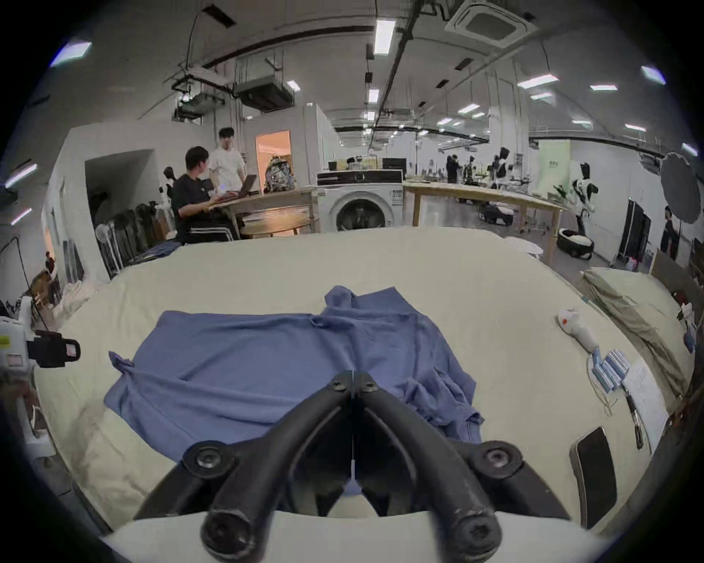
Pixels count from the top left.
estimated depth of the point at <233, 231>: 62 in
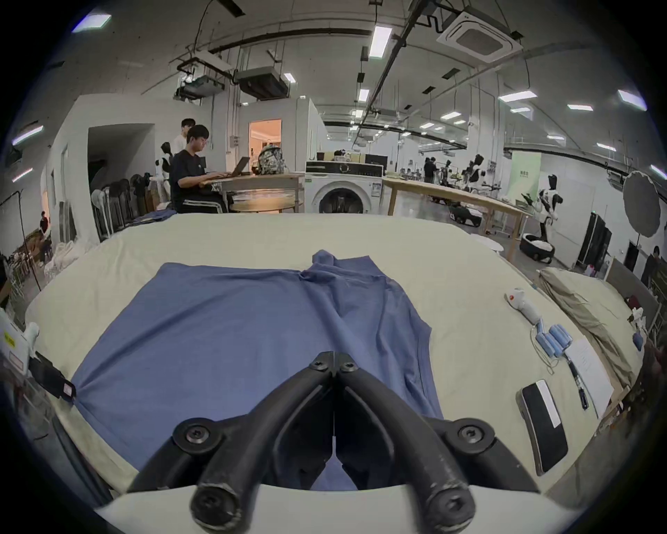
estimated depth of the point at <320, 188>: 56 in
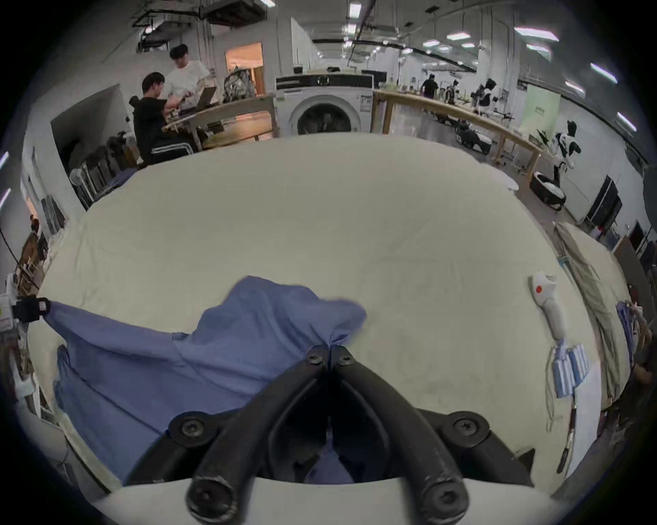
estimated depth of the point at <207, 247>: 12 in
